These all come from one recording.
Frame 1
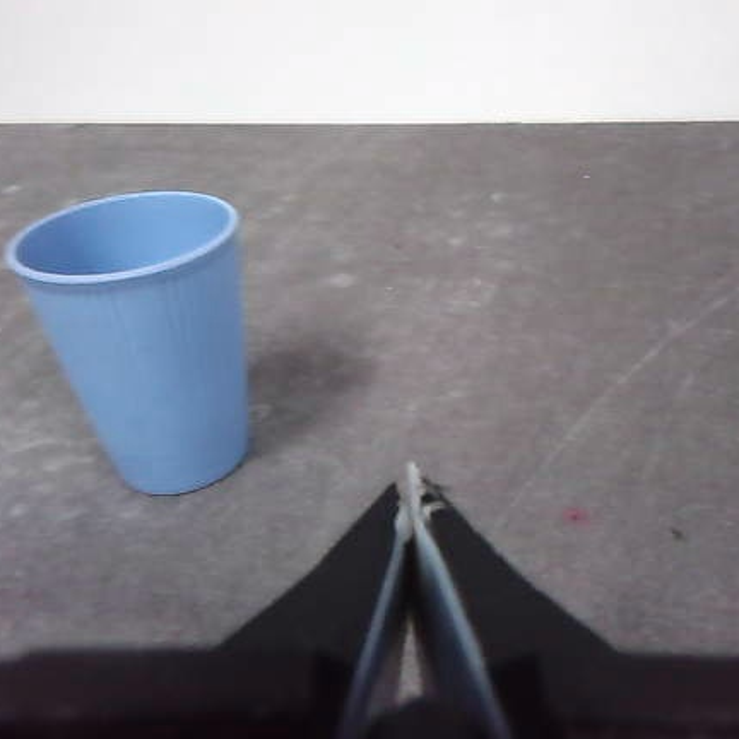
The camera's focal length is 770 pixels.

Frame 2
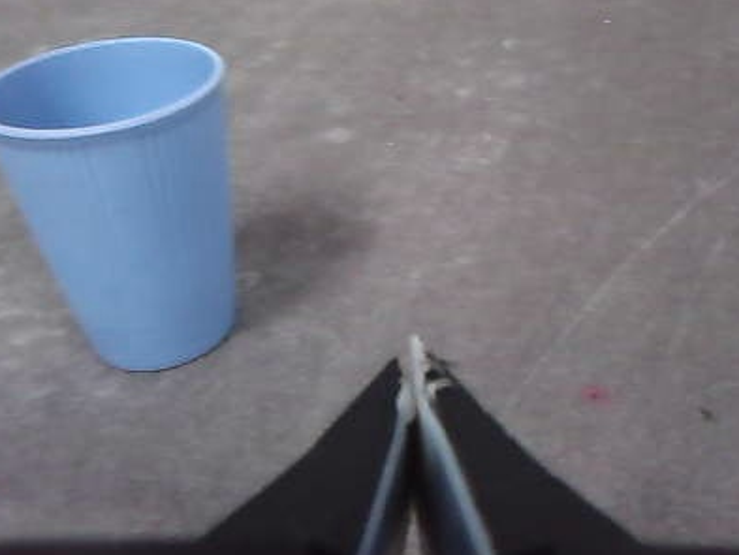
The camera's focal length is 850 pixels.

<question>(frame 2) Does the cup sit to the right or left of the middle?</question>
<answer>left</answer>
